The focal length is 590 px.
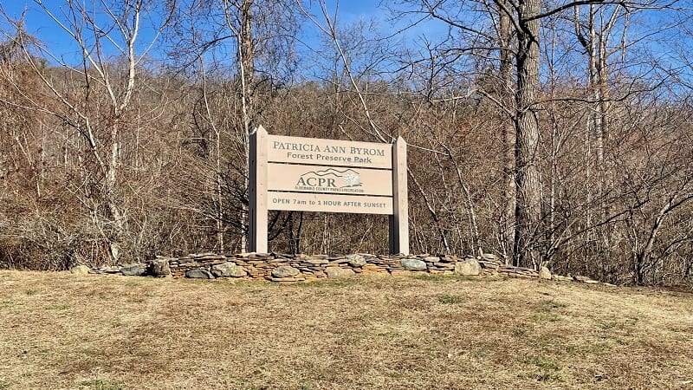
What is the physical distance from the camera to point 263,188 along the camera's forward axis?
27.0 feet

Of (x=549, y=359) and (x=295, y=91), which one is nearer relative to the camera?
(x=549, y=359)

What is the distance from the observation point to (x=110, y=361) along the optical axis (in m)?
4.83

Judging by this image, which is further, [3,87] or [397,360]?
[3,87]

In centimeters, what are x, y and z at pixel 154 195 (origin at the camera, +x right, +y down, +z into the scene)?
(-376, 1, 1159)

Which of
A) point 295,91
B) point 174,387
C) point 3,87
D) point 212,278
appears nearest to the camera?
point 174,387

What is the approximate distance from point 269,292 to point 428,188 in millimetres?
4341

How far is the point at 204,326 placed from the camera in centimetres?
584

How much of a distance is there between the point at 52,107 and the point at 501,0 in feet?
30.4

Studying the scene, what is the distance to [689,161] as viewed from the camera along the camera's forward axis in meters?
8.77

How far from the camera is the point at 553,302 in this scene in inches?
272

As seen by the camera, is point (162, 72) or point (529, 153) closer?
point (529, 153)

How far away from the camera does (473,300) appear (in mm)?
6910

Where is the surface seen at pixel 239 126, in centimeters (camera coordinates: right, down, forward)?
(-229, -148, 1266)

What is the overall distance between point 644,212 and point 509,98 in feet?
9.45

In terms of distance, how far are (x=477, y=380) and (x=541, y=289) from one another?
12.0ft

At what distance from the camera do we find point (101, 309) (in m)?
6.43

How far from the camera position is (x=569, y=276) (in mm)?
9055

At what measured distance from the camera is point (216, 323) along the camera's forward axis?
592 centimetres

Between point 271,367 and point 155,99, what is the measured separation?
13.8 meters

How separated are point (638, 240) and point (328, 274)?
16.0 ft

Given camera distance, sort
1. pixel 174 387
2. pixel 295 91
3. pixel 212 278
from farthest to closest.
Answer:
1. pixel 295 91
2. pixel 212 278
3. pixel 174 387

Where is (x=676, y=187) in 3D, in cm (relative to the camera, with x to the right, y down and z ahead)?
(494, -11, 886)
